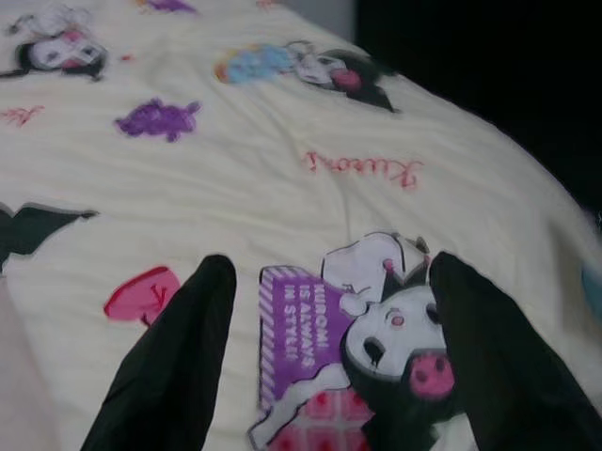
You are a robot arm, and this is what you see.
So how far away from us is the surface at 118,28 in this picture (cm)? Roughly is fine. -> 68 centimetres
Which is nearer to the camera, would you say: the surface at 252,117 or the surface at 381,73? -> The surface at 252,117
Distance of the surface at 56,361 from the lens (cm)? Roughly is fine. -> 32 centimetres
